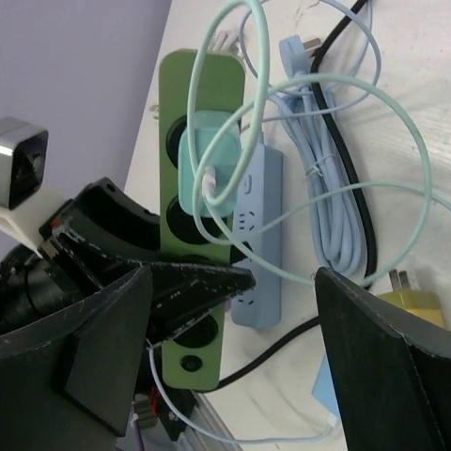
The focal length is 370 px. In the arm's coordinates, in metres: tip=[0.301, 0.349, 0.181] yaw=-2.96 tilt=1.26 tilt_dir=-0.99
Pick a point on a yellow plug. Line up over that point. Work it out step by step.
Yellow plug: at (420, 303)
Going straight down, the gripper lands at: (407, 285)
Gap right in the picture ~ 0.012 m
Gap up in the picture ~ -0.011 m
Picture right, in the arm's axes = (cos(yaw), sin(yaw)) = (cos(-2.96), sin(-2.96)) = (-0.984, -0.181)
Picture up, in the arm's axes = (-sin(yaw), cos(yaw)) = (0.181, -0.984)
Move = gap right * picture right + gap up * picture up = 0.012 * (-0.984, -0.181) + (-0.011) * (0.181, -0.984) = (-0.014, 0.009) m
Goal = tip + move = (0.301, 0.349) + (-0.014, 0.009) = (0.287, 0.358) m
Length of the move = sqrt((-0.014)**2 + 0.009**2) = 0.017 m
Lined up to begin with (within 0.02 m)? 0.017 < 0.02, so yes
